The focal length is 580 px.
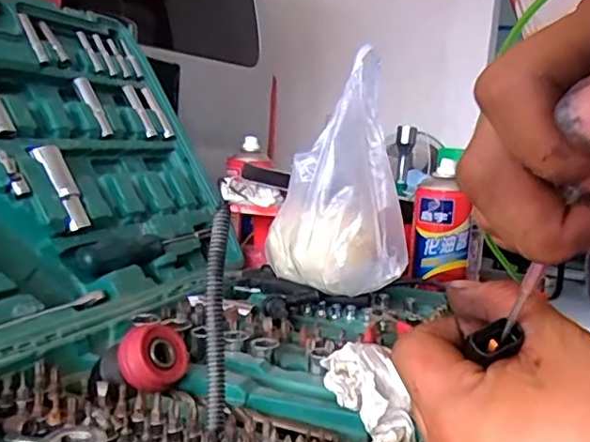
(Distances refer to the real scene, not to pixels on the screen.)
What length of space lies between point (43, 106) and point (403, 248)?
345 millimetres

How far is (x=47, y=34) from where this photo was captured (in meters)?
0.609

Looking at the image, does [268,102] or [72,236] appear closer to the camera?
[72,236]

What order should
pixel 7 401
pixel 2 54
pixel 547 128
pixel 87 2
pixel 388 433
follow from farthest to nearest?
pixel 87 2 > pixel 2 54 > pixel 7 401 > pixel 388 433 > pixel 547 128

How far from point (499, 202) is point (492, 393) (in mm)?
66

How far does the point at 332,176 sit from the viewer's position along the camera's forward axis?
0.481 meters

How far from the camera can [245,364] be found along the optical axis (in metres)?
0.411

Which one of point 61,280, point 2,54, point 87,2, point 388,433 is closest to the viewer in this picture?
point 388,433

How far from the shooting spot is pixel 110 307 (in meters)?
0.495

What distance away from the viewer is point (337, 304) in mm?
541

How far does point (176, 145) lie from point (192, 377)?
0.372 metres

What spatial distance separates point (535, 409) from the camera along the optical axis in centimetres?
17.7

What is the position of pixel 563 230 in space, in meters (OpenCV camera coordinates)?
(0.081, 0.003, 0.167)

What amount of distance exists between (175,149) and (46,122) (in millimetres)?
171

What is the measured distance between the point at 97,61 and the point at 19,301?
29.7 centimetres

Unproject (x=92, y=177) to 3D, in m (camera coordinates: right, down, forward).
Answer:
(-0.186, -0.040, 0.567)

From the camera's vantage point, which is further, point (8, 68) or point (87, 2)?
point (87, 2)

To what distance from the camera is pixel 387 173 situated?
52.4cm

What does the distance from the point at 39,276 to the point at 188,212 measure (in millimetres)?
207

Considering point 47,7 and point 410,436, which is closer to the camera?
point 410,436

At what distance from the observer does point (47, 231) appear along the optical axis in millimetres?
499

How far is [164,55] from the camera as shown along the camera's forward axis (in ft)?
6.855

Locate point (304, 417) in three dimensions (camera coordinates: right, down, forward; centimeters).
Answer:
(0.7, 12.4, 36.2)
